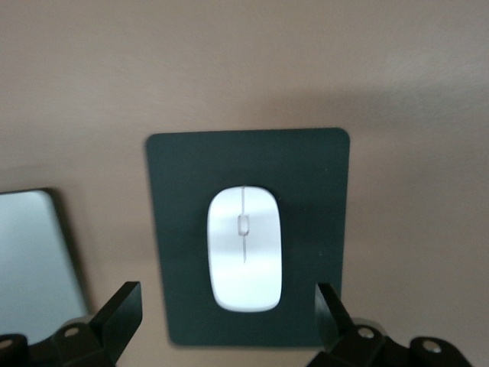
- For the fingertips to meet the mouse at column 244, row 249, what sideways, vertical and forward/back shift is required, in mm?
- right by 9 millimeters / up by 6 millimeters / forward by 72 millimeters
